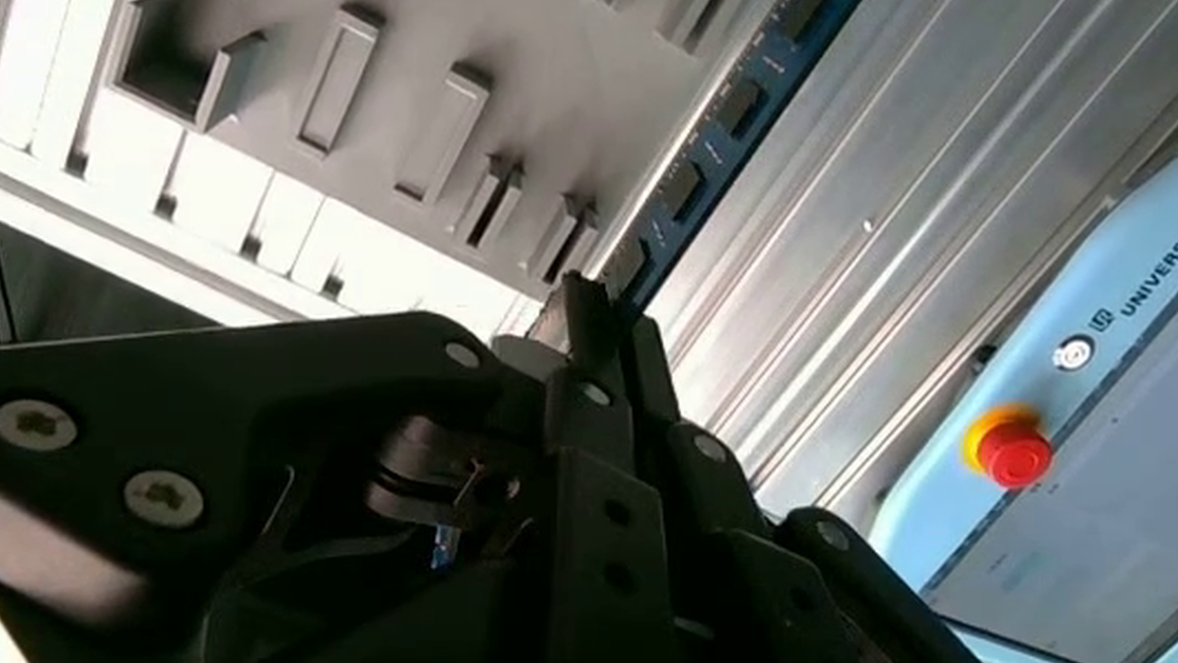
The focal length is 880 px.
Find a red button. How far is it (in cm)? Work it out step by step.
Position in the image: (1013, 454)
Edge pixels: (990, 430), (1039, 478)
Apparent span = √((1039 - 990)² + (478 - 430)²) = 69 px
True span ≈ 3.0 cm
Distance = focal length · true span / apparent span = 880 · 3.0 / 69 = 38.3 cm
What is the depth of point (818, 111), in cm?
36.5
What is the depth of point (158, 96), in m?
0.322
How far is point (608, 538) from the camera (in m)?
0.093
